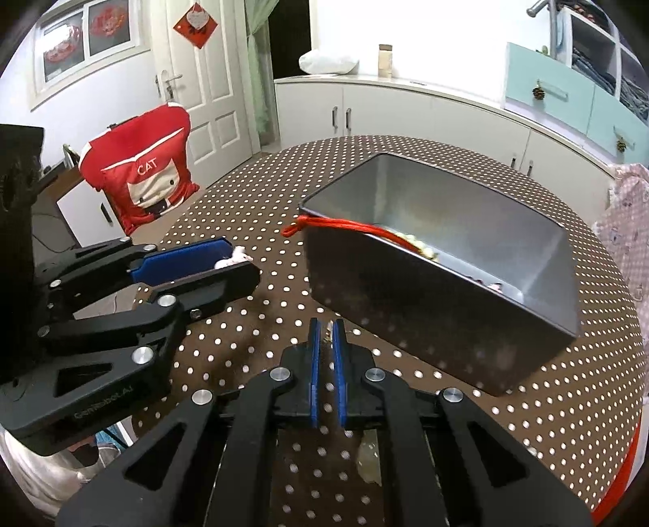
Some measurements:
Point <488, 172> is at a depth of 298 millimeters.
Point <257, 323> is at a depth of 147 millimeters.
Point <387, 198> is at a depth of 184 millimeters.
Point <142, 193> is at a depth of 685 millimeters.
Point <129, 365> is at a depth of 52 millimeters.
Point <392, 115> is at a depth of 817 millimeters.
